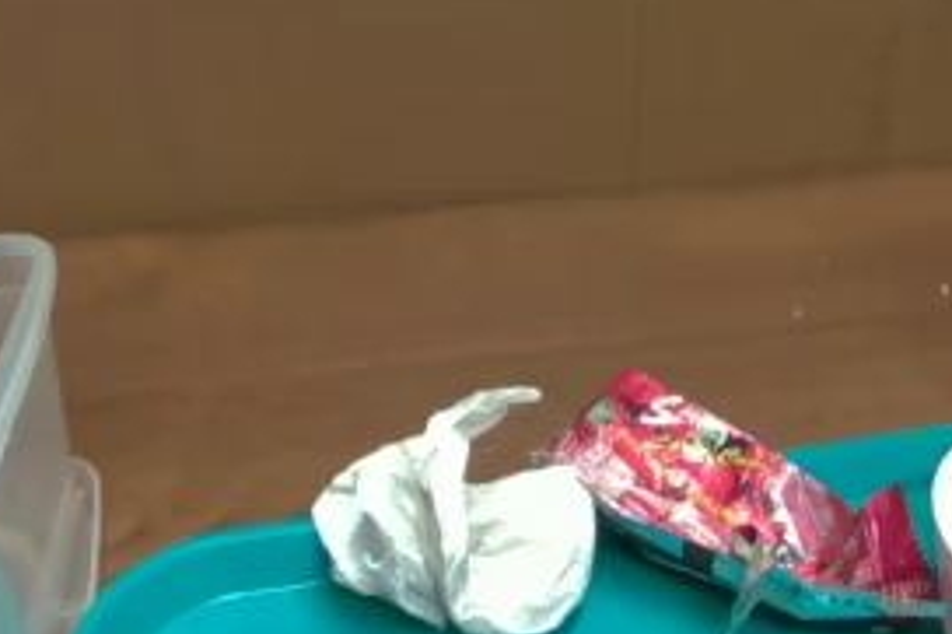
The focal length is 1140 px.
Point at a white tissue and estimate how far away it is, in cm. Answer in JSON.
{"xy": [470, 555], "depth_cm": 32.7}
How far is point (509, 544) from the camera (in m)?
0.331
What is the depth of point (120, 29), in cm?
55.8
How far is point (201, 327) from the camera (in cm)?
52.1
